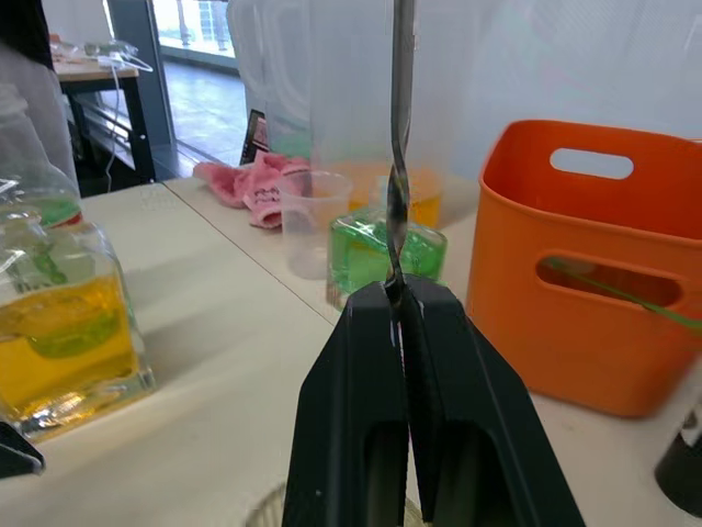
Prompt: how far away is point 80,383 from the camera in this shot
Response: Approx. 264mm.

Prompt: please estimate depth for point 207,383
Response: Approx. 315mm.

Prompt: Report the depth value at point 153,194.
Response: Approx. 613mm.

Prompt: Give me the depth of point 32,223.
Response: Approx. 233mm.

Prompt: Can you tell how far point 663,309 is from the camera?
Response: Approx. 240mm.

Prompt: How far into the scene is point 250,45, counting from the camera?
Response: Approx. 532mm.

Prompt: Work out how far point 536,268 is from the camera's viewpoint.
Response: Approx. 263mm.

